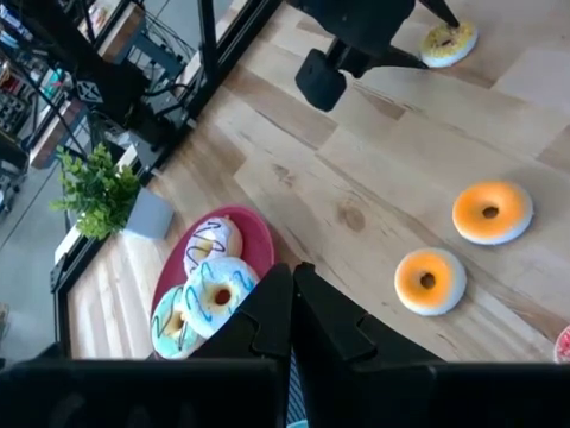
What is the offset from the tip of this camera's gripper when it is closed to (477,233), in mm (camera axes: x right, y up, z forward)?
(132, 6, 168)

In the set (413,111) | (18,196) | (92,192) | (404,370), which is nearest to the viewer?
(404,370)

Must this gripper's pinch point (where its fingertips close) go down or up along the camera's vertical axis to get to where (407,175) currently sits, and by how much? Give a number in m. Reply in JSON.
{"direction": "up", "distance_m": 0.054}

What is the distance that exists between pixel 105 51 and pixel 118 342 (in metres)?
1.29

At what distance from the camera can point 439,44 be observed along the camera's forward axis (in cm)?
37.1

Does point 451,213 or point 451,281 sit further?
point 451,213

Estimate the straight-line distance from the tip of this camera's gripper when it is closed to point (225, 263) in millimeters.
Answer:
290

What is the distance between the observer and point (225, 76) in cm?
66.6

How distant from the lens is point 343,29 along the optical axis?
285mm

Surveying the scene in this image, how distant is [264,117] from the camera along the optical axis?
0.54 metres

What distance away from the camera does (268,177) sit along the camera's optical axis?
476 mm

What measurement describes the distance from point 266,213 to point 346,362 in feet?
1.29

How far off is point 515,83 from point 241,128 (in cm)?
34.9

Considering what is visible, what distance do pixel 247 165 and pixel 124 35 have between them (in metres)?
1.27

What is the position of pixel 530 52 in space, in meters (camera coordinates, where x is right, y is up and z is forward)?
(0.199, 0.131, 0.325)

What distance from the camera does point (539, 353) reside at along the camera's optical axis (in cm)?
24.0

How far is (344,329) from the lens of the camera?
6.8 cm

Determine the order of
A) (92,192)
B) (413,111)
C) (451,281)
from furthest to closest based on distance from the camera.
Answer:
(92,192) > (413,111) > (451,281)

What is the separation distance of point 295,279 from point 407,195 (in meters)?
0.27

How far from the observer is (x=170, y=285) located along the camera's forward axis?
1.567ft

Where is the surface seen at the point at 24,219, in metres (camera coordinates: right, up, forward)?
(-3.301, -0.068, 4.629)

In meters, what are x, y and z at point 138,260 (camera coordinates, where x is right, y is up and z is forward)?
(-0.236, -0.075, 0.601)

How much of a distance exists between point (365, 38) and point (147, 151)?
19.94 inches

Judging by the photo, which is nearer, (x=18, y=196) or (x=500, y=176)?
(x=500, y=176)

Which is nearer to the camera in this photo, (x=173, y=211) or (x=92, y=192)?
(x=92, y=192)

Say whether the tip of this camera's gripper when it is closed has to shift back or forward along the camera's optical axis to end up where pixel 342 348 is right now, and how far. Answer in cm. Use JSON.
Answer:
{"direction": "back", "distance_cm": 4.7}

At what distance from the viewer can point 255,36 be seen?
2.155ft
